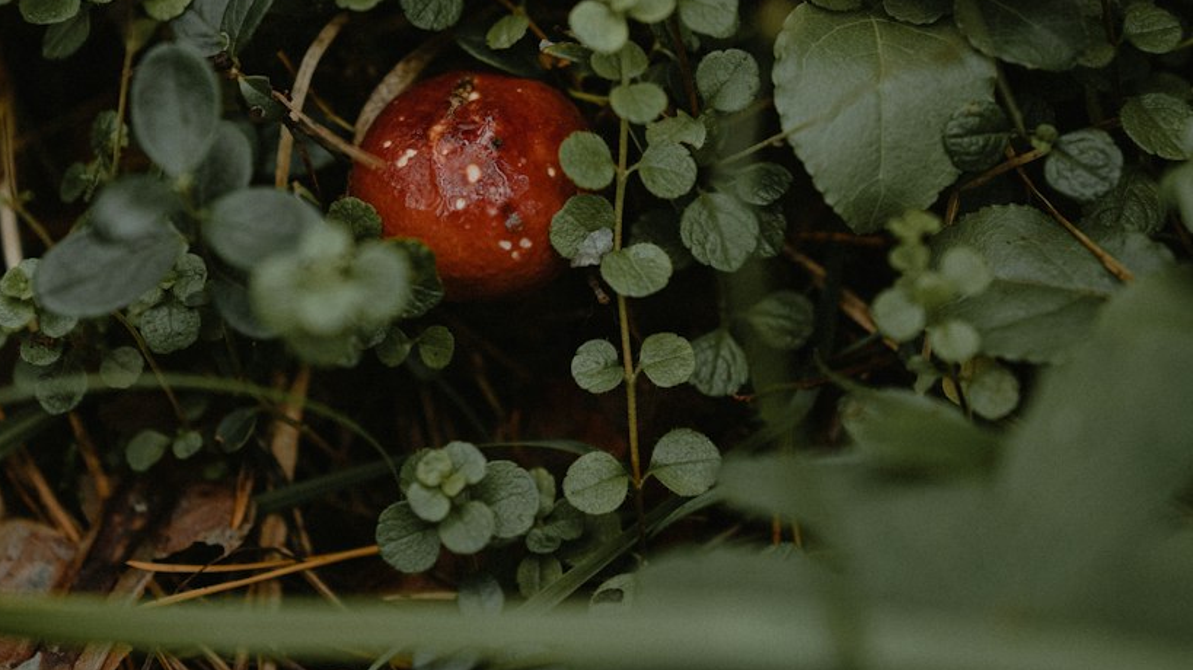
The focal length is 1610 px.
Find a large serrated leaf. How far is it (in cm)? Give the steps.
Position in the image: (873, 108)
Edge pixels: (842, 13), (908, 209)
Apparent span = sqrt((908 - 842)**2 + (209 - 13)**2) = 207 px
Physical span ~ 3.3 cm
Distance = focal length * physical span / apparent span = 1610 * 3.3 / 207 = 25.7 cm
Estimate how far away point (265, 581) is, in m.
0.283
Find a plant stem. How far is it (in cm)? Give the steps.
Position in the image: (625, 322)
Edge pixels: (621, 121), (638, 522)
Apparent span = sqrt((638 - 621)**2 + (522 - 121)**2) = 401 px
Physical span ~ 6.4 cm
Distance = focal length * physical span / apparent span = 1610 * 6.4 / 401 = 25.7 cm
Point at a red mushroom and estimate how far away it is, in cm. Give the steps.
Position in the image: (472, 178)
Edge pixels: (446, 75), (504, 293)
Apparent span = sqrt((504 - 446)**2 + (293 - 75)**2) = 226 px
Physical span ~ 3.8 cm
Distance = focal length * physical span / apparent span = 1610 * 3.8 / 226 = 27.1 cm
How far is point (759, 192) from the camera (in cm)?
26.8
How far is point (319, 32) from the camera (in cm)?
30.6
